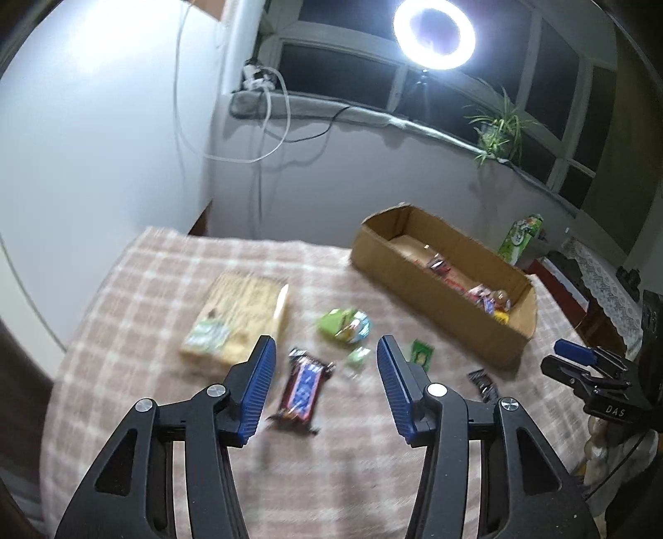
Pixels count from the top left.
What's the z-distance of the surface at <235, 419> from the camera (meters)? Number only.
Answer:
0.065
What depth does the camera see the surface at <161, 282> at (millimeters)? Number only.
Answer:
249
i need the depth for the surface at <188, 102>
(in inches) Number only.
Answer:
14.2
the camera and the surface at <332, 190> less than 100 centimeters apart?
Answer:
Yes
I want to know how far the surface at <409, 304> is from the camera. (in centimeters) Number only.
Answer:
30.6
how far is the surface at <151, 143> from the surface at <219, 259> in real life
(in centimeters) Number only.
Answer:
23.4
